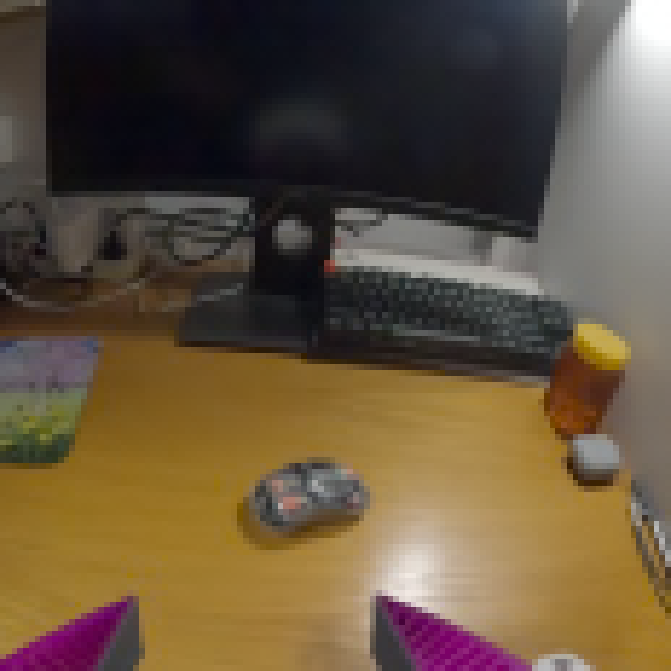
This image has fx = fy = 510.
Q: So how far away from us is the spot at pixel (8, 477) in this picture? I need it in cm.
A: 37.5 cm
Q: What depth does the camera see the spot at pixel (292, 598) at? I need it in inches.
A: 13.2 in
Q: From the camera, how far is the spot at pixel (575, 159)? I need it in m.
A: 0.667 m
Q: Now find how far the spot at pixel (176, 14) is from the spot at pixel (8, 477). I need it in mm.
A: 481 mm
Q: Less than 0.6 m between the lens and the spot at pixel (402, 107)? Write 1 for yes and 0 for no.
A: 1
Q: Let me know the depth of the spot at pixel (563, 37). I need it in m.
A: 0.441 m
